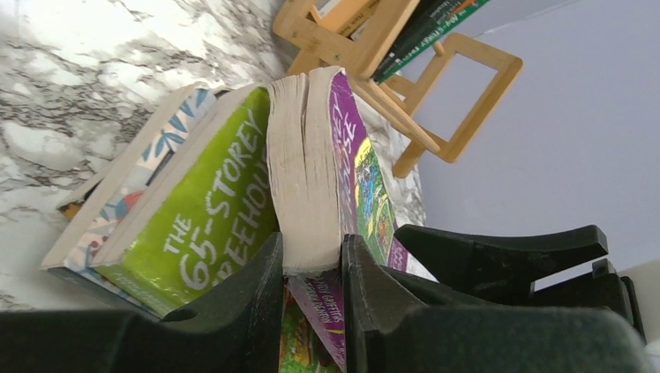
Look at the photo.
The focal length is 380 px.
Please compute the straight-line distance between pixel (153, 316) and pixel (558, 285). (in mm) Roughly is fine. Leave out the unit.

228

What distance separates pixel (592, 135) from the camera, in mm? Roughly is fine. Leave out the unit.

723

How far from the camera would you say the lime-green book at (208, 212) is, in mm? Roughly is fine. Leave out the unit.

189

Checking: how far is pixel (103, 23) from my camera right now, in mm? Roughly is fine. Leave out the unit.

262

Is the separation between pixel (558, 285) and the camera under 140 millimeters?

No

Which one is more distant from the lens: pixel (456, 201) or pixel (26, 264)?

pixel (456, 201)

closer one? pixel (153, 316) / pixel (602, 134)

pixel (153, 316)

